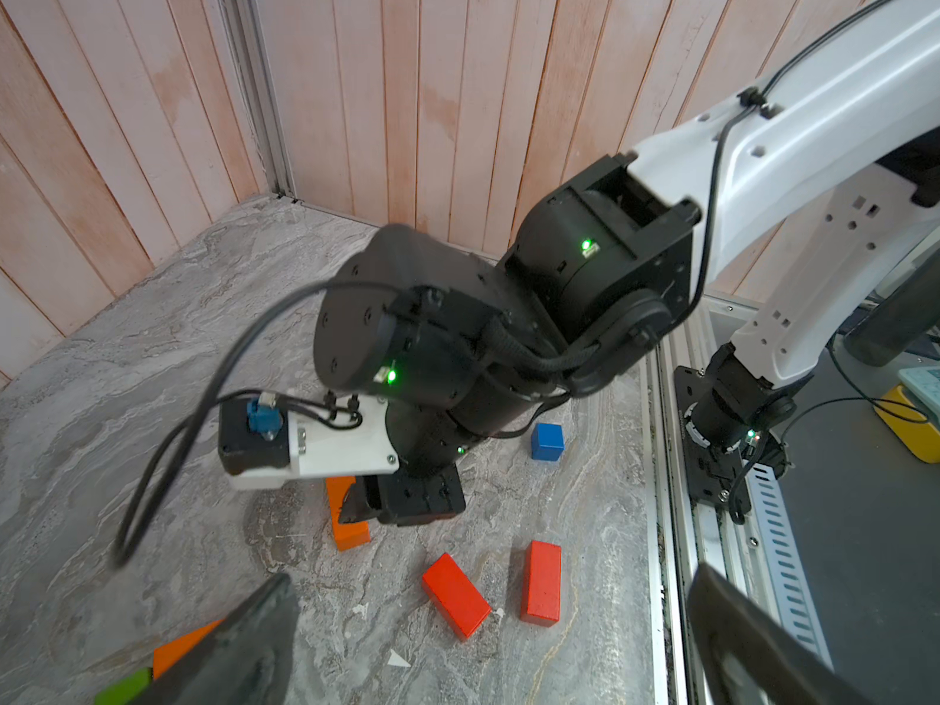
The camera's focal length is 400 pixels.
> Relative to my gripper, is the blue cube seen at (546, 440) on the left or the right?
Right
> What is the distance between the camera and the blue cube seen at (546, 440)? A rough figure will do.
0.44 metres
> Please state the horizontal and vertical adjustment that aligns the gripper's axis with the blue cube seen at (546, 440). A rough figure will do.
Right: 0.06 metres, then down: 0.19 metres
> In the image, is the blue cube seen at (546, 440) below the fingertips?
No
